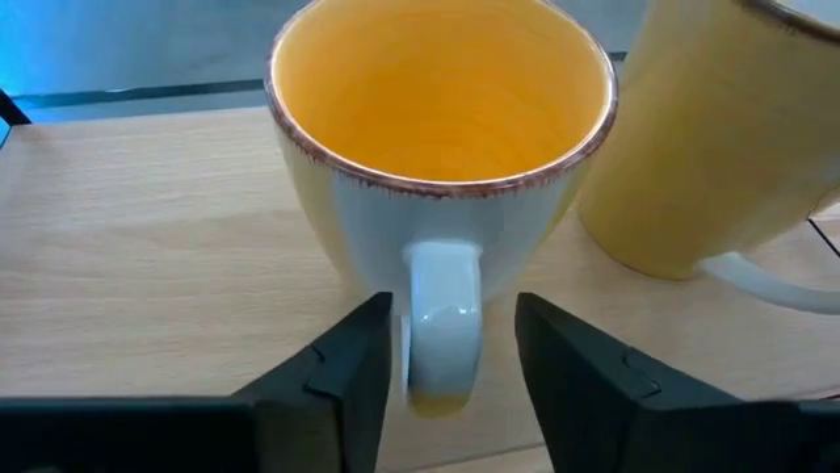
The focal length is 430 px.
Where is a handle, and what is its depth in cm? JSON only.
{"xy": [444, 321], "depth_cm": 8.1}
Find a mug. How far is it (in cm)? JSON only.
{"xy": [441, 97], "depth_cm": 14.0}
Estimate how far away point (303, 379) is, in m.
0.063
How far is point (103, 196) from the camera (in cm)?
20.9
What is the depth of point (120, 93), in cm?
179.0
